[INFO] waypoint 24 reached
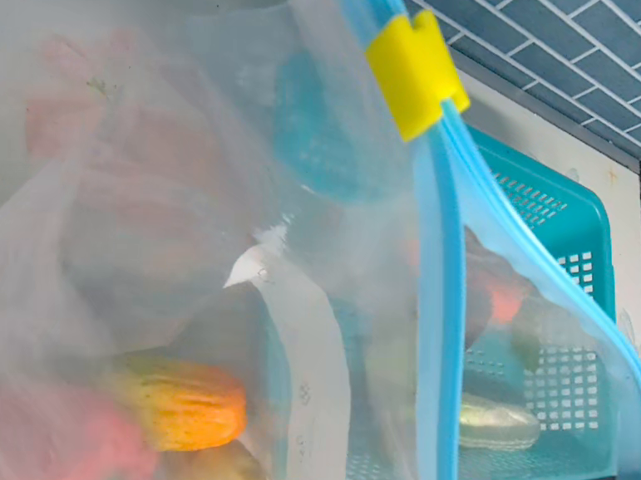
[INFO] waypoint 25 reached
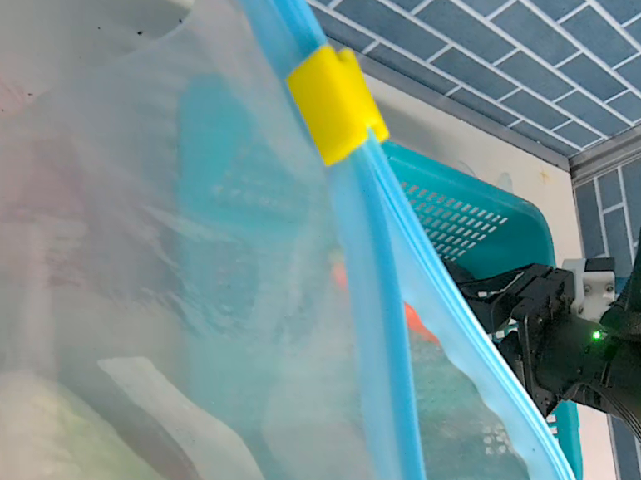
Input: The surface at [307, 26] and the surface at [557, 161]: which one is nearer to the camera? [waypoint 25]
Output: the surface at [307, 26]
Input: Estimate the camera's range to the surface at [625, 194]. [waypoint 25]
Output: 0.804 m
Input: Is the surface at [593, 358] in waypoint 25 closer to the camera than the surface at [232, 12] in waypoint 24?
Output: yes
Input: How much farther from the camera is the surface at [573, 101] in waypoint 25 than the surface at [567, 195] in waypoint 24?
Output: 0.218 m
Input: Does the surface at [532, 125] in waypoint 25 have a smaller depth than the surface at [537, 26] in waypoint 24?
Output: no
